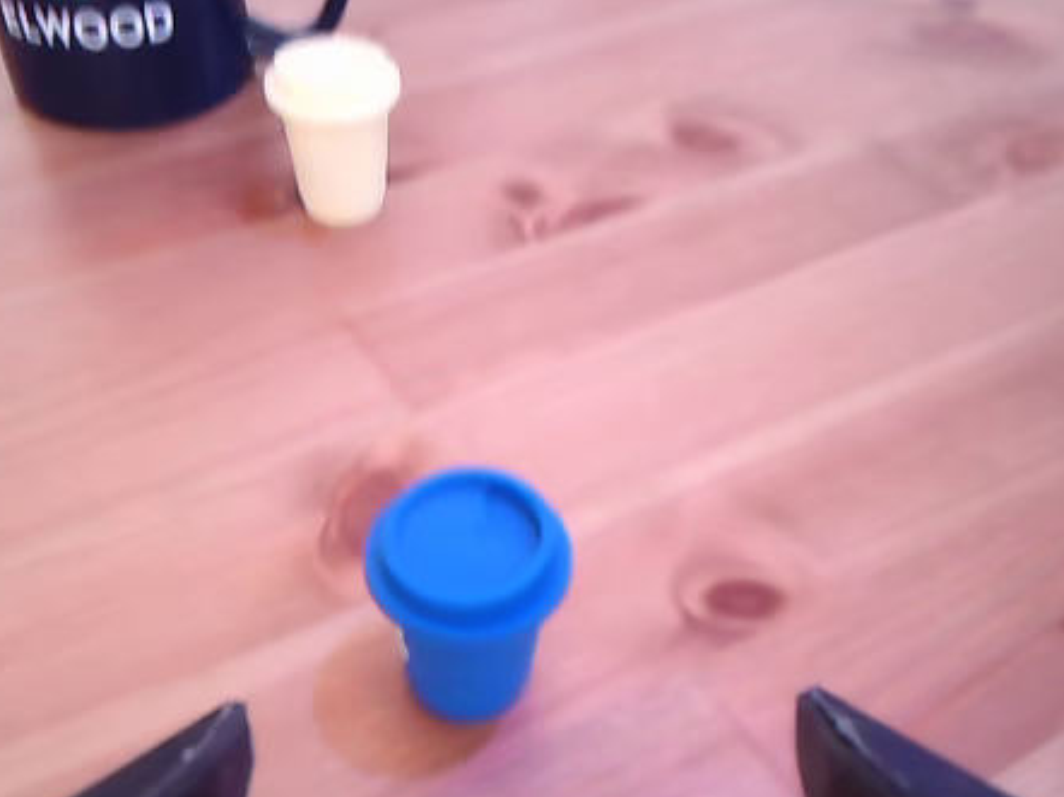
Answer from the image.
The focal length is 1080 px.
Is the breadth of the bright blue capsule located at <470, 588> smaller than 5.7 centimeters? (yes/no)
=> Yes.
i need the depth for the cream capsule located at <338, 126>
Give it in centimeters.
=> 29.4 centimeters.
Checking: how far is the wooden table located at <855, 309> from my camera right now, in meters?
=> 0.297 meters.
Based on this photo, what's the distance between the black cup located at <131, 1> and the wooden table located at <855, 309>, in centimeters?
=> 22.9 centimeters.
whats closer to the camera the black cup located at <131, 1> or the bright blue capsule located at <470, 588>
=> The bright blue capsule.
